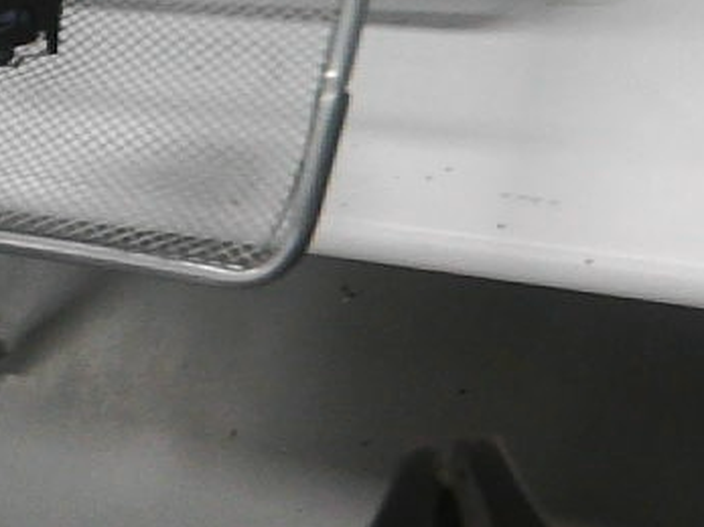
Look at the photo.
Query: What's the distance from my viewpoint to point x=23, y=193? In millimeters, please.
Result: 412 millimeters.
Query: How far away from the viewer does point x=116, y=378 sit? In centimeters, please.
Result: 136 centimeters.
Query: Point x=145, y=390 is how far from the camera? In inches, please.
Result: 53 inches.
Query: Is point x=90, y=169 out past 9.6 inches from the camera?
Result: Yes.
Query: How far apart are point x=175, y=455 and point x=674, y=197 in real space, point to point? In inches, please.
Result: 42 inches.
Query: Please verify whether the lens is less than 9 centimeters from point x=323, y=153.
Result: No.
